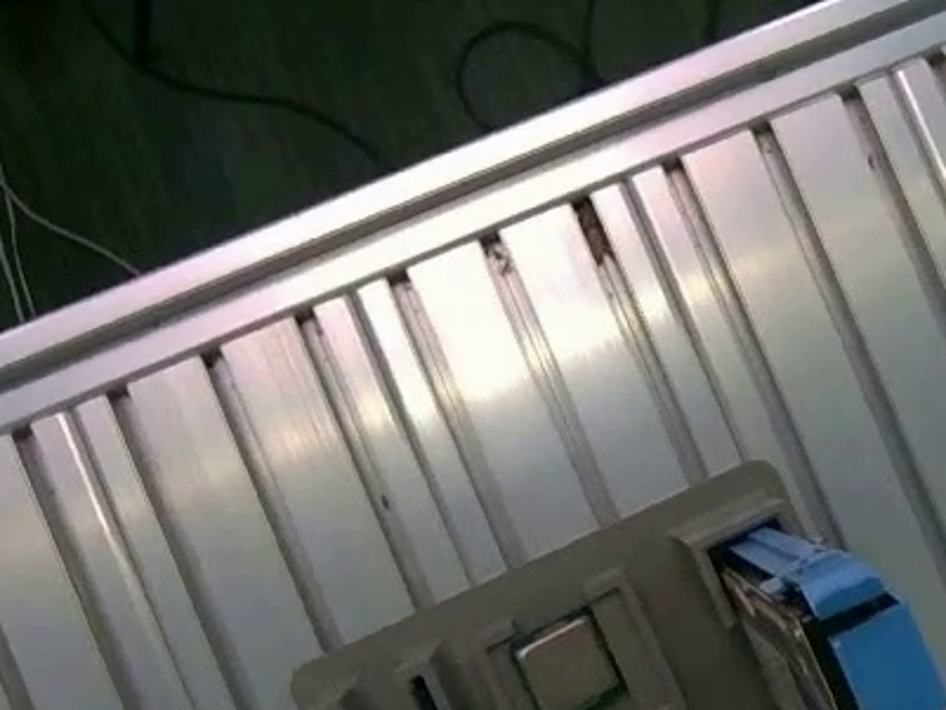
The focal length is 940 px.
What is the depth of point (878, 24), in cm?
38.6
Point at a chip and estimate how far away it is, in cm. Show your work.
Pixel: (569, 671)
Endpoints: (547, 628), (586, 709)
Apparent size = sqrt((586 - 547)^2 + (709 - 628)^2) = 90 px
Real size: about 3.4 cm
Depth = focal length * real size / apparent size = 940 * 3.4 / 90 = 35.5 cm
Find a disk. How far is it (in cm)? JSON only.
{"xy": [864, 645], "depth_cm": 21.6}
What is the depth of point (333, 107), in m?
1.22
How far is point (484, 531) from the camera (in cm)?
37.3
